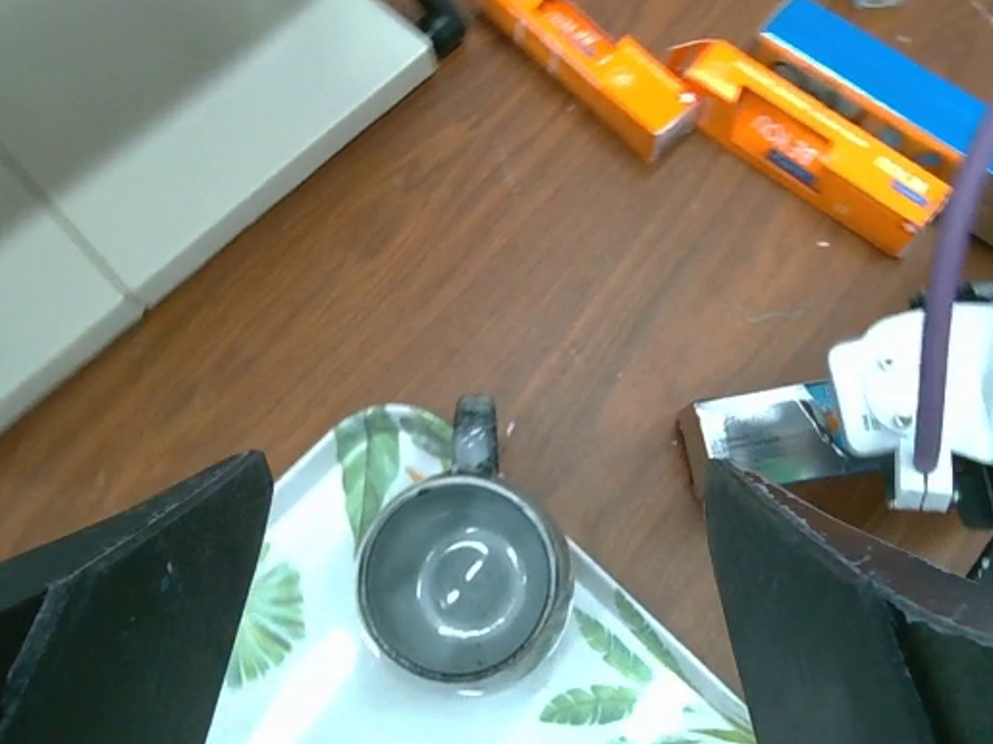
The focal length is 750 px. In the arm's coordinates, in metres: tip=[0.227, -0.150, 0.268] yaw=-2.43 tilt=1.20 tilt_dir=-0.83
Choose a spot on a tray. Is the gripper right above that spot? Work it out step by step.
Tray: at (621, 721)
Spot straight below the gripper: (529, 561)
Gap right in the image ≈ 0.044 m
Gap up in the image ≈ -0.072 m
Image right, in the arm's axes = (cos(yaw), sin(yaw)) = (cos(-2.43), sin(-2.43)) = (-0.757, -0.653)
Image up, in the arm's axes = (-sin(yaw), cos(yaw)) = (0.653, -0.757)
Move = gap right × image right + gap up × image up = 0.044 × (-0.757, -0.653) + (-0.072) × (0.653, -0.757) = (-0.080, 0.026) m
Goal = tip + move = (0.227, -0.150) + (-0.080, 0.026) = (0.147, -0.124) m
Length of the move = √((-0.080)² + 0.026²) = 0.084 m
Lined up (within 0.02 m)? 0.084 ≥ 0.02, so no
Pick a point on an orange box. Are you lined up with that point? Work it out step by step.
Orange box: at (617, 79)
Spot straight below the gripper: (529, 561)
Gap right in the image ≈ 0.053 m
Gap up in the image ≈ 0.273 m
Image right, in the arm's axes = (cos(yaw), sin(yaw)) = (cos(-2.43), sin(-2.43)) = (-0.757, -0.653)
Image up, in the arm's axes = (-sin(yaw), cos(yaw)) = (0.653, -0.757)
Move = gap right × image right + gap up × image up = 0.053 × (-0.757, -0.653) + 0.273 × (0.653, -0.757) = (0.138, -0.241) m
Goal = tip + move = (0.227, -0.150) + (0.138, -0.241) = (0.365, -0.391) m
Length of the move = √(0.138² + (-0.241)²) = 0.278 m
Lined up (within 0.02 m)? 0.278 ≥ 0.02, so no
